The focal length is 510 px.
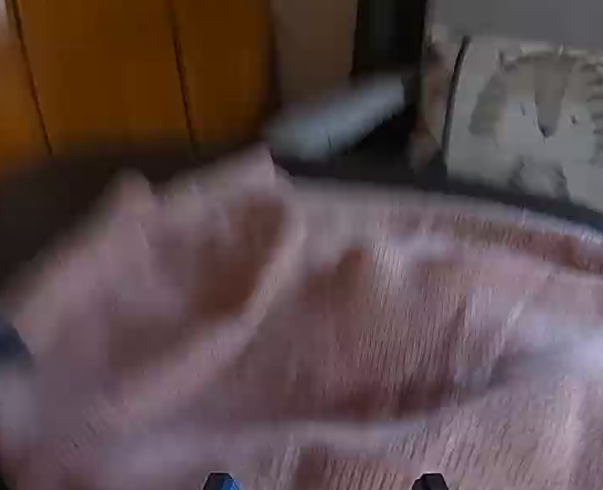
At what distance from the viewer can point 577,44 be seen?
0.753m

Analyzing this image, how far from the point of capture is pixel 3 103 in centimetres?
79.0

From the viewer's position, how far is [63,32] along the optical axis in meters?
0.864

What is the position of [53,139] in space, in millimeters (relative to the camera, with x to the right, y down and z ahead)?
(-480, -225, 906)

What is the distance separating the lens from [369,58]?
1.056 metres

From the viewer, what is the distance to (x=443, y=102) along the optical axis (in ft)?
2.642

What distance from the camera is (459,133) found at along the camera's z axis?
0.793 meters

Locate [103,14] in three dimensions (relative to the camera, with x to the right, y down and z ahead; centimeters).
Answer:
(-40.5, -49.7, 93.5)

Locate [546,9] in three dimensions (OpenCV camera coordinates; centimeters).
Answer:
(42.0, -44.4, 77.3)

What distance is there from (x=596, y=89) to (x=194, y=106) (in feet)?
2.977

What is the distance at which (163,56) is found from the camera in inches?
43.56

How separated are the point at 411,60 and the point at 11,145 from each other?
0.797 meters

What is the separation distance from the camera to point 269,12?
1.379 metres

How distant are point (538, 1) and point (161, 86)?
0.815 metres

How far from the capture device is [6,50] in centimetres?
76.9
